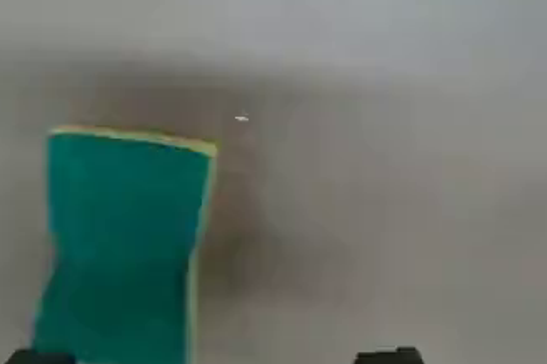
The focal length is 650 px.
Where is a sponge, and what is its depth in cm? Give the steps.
Location: (127, 192)
Opposite edges: (56, 242), (195, 258)
Span in pixels = √((195 - 56)² + (258 - 242)²) = 140 px
True span ≈ 6.0 cm
Depth = focal length · true span / span in pixels = 650 · 6.0 / 140 = 27.9 cm
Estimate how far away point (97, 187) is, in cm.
26.9
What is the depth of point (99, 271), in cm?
27.7
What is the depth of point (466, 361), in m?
0.316
